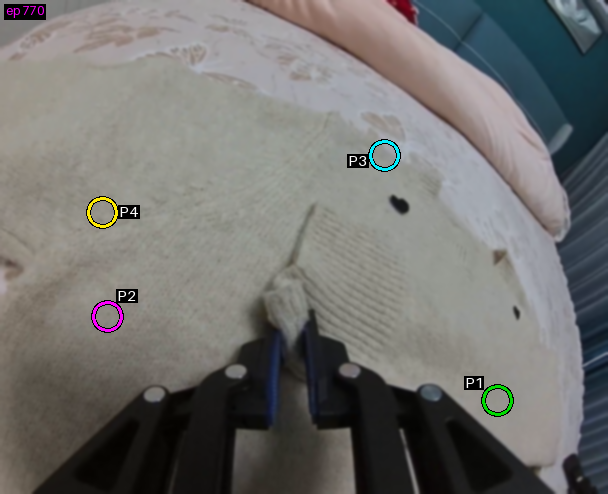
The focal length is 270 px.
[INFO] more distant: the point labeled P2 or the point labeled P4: point labeled P4
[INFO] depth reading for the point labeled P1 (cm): 17.0
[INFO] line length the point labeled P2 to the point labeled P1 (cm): 29.8
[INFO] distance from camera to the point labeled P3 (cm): 25.6
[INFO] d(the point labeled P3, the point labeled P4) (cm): 24.9
